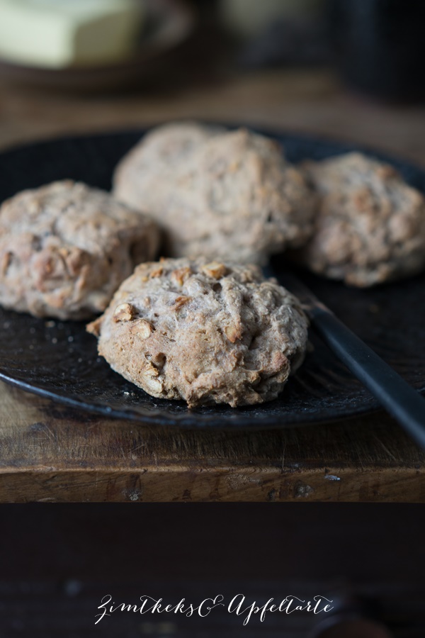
Question: Camera distance of the rustic bread roll seen at (202, 332)? (Unit: metres) Roughly is fine.
Answer: From the lens, the rustic bread roll seen at (202, 332) is about 0.39 metres away.

Question: Give an estimate of the overall length of the rustic bread roll seen at (202, 332). (Unit: metres) Roughly is fine.
Answer: The maximum extent of the rustic bread roll seen at (202, 332) is roughly 0.08 metres.

